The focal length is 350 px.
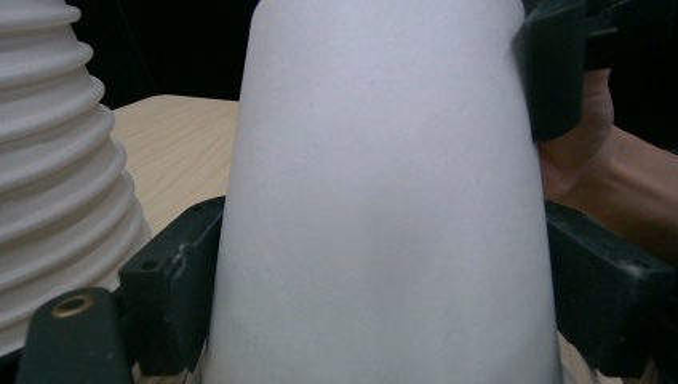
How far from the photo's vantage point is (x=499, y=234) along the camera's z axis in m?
0.061

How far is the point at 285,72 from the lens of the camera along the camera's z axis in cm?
6.5

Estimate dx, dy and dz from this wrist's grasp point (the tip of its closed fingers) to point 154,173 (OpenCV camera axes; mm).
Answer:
(-197, -26, 237)

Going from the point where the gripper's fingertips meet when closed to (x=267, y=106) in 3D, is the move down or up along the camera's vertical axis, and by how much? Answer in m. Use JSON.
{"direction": "up", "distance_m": 0.024}

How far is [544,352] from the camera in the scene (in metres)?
0.064

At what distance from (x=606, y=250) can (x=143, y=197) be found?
0.336m

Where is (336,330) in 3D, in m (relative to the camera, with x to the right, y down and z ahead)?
(0.000, 0.024, 0.059)

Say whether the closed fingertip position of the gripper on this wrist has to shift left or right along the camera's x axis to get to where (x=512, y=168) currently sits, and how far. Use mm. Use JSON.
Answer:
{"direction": "right", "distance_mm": 22}

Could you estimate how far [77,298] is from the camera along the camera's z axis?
61mm

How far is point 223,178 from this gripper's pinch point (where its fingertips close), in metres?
0.256

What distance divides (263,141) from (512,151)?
4.7 centimetres

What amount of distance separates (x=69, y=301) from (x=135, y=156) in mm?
382

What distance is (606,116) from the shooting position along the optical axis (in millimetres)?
151

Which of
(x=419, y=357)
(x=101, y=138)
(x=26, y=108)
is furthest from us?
(x=101, y=138)

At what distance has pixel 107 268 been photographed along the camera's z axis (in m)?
0.120

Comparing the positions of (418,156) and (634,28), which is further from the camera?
(634,28)

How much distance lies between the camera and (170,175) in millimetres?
347

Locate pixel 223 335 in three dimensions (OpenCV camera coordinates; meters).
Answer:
(-0.023, 0.028, 0.069)

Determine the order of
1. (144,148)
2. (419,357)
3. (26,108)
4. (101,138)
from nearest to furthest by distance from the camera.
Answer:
(419,357) → (26,108) → (101,138) → (144,148)

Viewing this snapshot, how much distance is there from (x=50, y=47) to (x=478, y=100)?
113 millimetres

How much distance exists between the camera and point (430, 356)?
5.8cm

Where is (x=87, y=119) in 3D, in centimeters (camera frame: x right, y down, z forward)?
(-8.0, -2.3, 10.9)

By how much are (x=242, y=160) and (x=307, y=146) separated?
0.056 ft

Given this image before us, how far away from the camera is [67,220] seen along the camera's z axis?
106 mm

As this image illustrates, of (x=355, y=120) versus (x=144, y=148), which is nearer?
(x=355, y=120)
